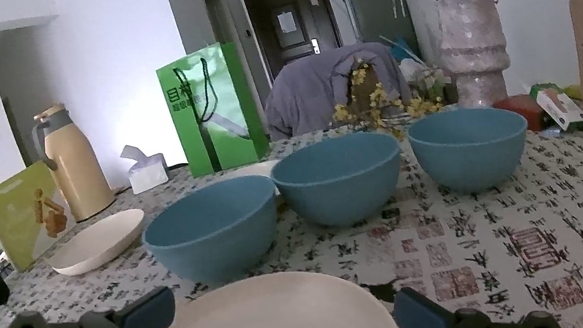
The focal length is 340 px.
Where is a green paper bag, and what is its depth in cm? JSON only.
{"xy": [207, 94], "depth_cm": 70.3}
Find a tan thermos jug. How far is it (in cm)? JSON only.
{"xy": [64, 147], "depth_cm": 74.1}
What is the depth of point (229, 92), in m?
0.693
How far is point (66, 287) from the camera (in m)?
0.458
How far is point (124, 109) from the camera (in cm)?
314.9
